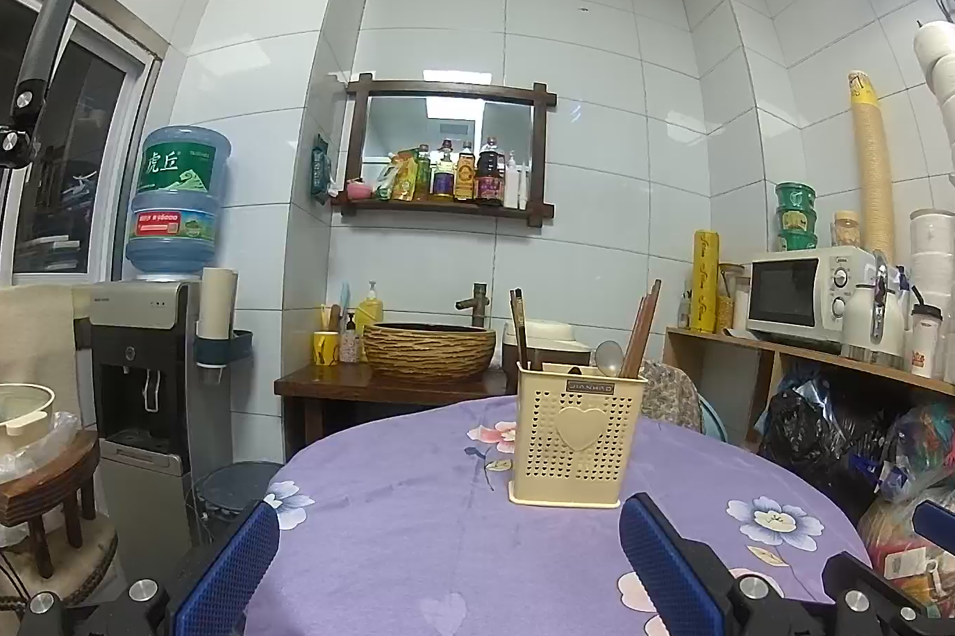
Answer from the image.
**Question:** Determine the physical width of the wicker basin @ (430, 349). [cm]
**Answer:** Maybe 14.2 centimeters.

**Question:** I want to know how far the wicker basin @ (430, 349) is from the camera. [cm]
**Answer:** I'd estimate 107.0 centimeters.

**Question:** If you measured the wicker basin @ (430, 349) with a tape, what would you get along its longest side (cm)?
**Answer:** Roughly 34.7 centimeters.

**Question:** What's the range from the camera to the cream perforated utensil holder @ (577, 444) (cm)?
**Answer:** 44.3 centimeters.

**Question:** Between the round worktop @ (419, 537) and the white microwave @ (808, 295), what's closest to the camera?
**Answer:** the round worktop

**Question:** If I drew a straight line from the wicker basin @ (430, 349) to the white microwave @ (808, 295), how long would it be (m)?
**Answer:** Around 1.033 meters, point to point.

